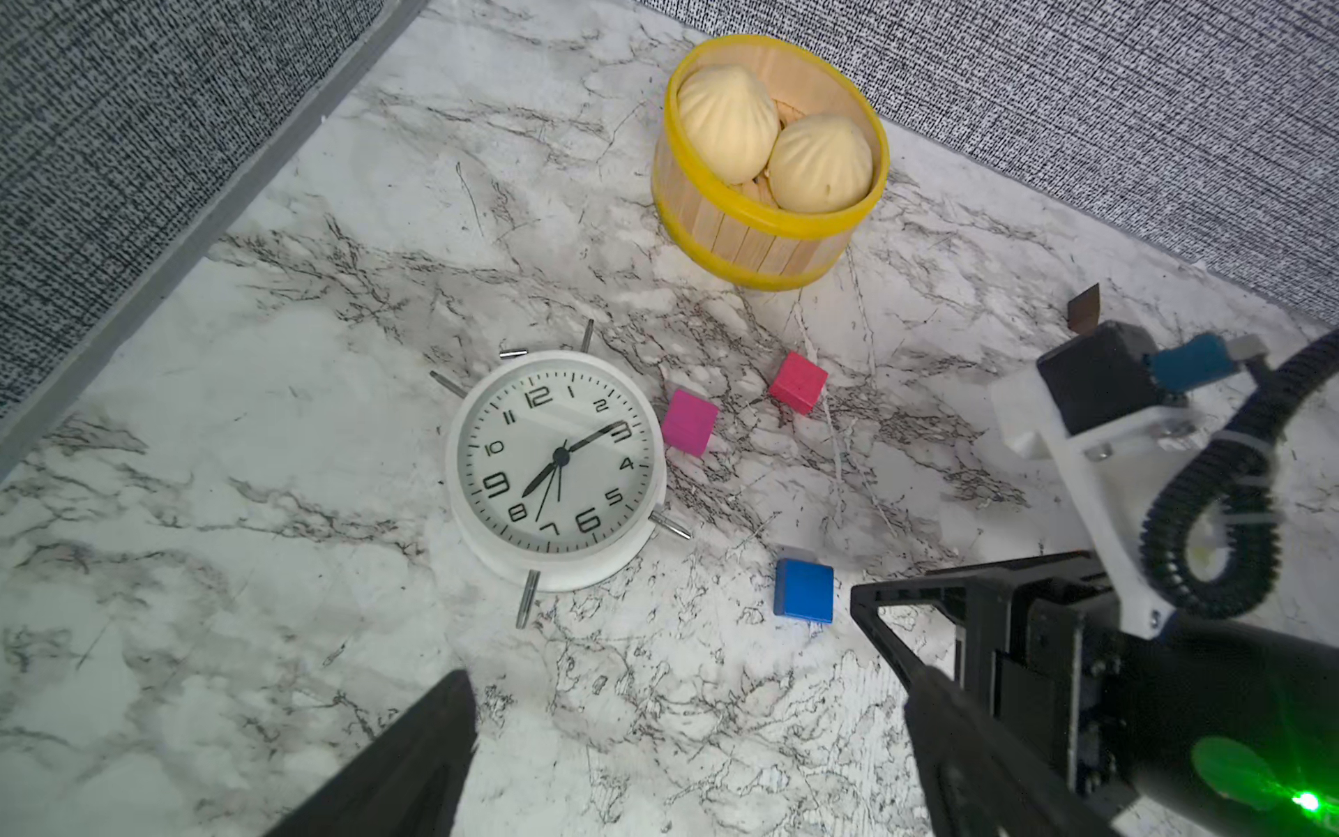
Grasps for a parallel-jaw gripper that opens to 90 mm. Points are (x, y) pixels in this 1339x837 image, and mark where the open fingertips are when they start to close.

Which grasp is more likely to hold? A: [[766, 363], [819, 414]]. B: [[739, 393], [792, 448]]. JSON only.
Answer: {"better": "A", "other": "misses"}

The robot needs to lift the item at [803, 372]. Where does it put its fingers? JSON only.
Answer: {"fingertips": [[761, 365], [826, 406]]}

